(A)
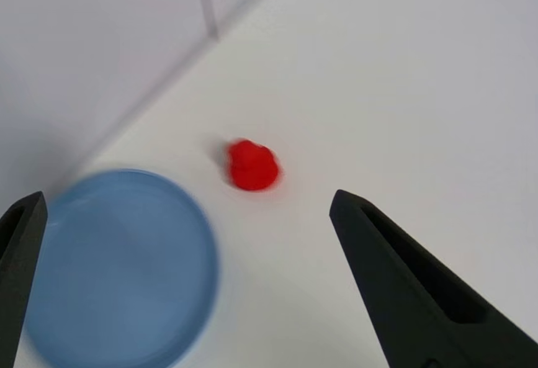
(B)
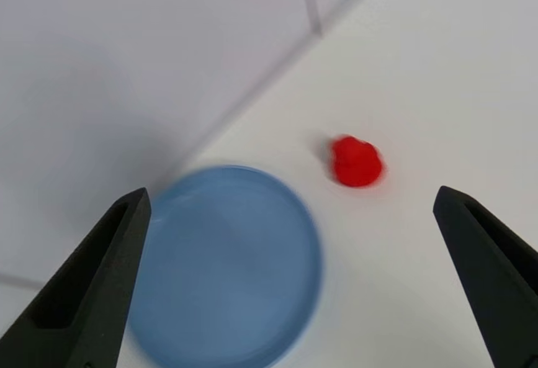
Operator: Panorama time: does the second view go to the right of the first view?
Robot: no
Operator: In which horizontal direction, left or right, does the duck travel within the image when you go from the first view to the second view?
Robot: right
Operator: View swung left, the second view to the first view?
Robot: no
